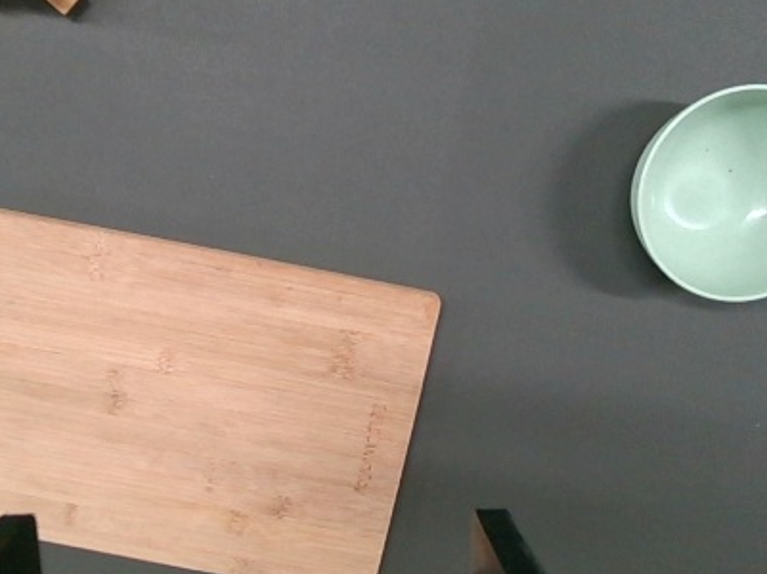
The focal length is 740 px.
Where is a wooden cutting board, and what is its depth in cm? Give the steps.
Position in the image: (192, 406)
Opposite edges: (146, 560), (207, 250)
Span in pixels = √((207 − 146)² + (560 − 250)²) = 316 px
Physical span ≈ 23.9 cm
Distance from the camera = focal length × physical span / span in pixels = 740 × 23.9 / 316 = 56.0 cm
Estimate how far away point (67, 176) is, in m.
0.513
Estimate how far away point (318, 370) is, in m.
0.523
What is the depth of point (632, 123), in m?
0.500
